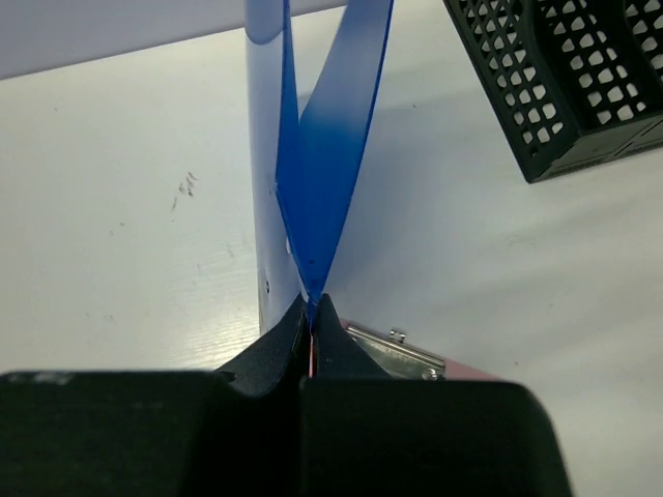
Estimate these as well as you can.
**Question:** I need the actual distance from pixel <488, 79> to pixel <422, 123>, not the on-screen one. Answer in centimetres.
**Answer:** 8.2 centimetres

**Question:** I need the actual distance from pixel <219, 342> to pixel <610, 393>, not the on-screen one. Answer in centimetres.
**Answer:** 34.2 centimetres

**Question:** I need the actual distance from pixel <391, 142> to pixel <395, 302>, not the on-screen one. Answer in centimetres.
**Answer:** 16.1 centimetres

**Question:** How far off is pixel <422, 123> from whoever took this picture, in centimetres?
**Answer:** 41.3 centimetres

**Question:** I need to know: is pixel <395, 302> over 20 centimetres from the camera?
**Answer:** Yes

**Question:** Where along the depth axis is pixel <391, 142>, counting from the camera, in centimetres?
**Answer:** 40.7 centimetres

